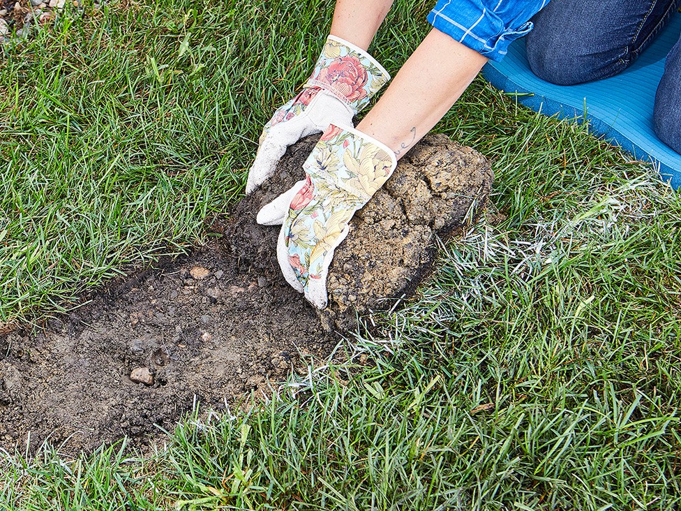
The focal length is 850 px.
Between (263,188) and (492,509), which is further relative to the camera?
(263,188)

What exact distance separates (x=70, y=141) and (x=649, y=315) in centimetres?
169

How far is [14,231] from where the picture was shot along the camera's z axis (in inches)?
90.6

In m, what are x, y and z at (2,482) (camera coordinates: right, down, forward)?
(-0.78, 0.53, 1.94)

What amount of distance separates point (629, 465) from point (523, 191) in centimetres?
85

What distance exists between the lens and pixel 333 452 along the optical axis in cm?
203

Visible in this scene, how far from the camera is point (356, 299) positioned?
2.20m

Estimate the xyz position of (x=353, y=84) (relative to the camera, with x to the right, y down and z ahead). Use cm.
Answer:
(4, -49, 245)

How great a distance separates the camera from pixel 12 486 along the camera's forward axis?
1923mm

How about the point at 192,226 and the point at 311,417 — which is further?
the point at 192,226

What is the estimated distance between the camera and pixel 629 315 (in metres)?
2.31

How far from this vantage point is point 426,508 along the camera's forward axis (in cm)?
193

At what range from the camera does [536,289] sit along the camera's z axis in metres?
2.32

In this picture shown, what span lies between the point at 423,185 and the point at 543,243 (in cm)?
41

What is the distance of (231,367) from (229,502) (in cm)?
37

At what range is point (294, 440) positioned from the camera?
201 centimetres

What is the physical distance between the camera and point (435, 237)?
230cm

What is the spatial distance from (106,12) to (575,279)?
170 centimetres

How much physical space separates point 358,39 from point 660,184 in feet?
3.30

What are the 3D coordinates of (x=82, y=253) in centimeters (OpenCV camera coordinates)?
(-71, -1, 231)
